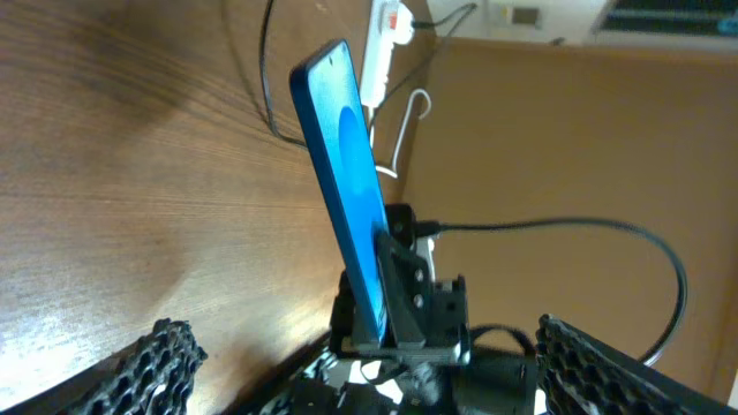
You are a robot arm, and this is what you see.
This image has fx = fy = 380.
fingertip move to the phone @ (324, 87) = 0.018 m left / 0.049 m up / 0.093 m forward
